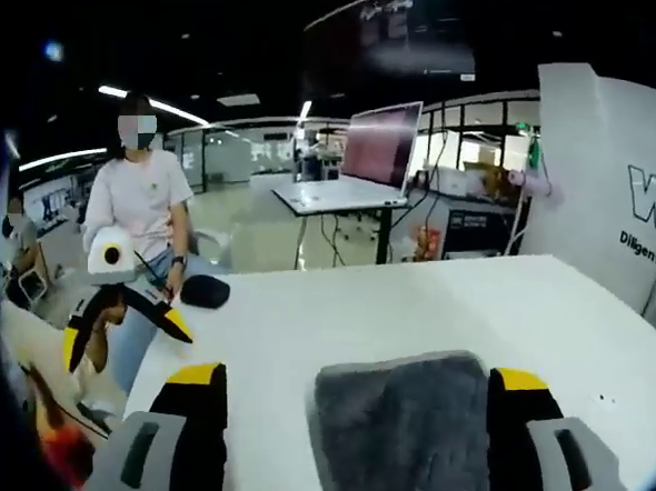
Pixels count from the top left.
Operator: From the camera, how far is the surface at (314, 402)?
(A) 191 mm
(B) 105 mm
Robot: A
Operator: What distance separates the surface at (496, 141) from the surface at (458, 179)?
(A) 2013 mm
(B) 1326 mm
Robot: A
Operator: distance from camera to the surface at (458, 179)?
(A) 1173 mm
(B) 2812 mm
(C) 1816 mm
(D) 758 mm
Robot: C
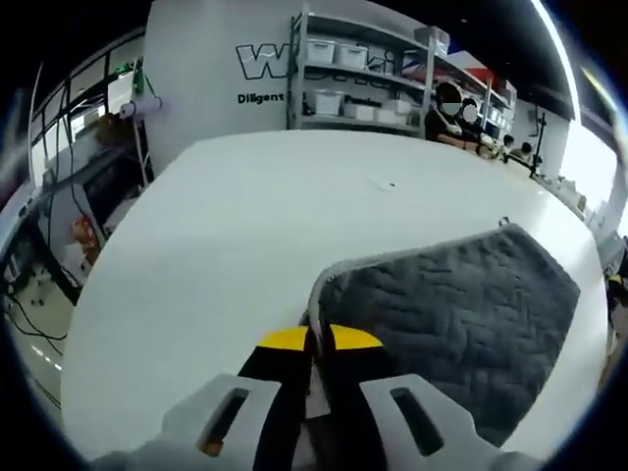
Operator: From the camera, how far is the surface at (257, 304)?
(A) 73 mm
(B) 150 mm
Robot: B
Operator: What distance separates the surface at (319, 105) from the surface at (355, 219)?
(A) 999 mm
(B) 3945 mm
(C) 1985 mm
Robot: C
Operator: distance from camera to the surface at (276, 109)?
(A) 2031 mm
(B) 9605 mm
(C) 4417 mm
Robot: A
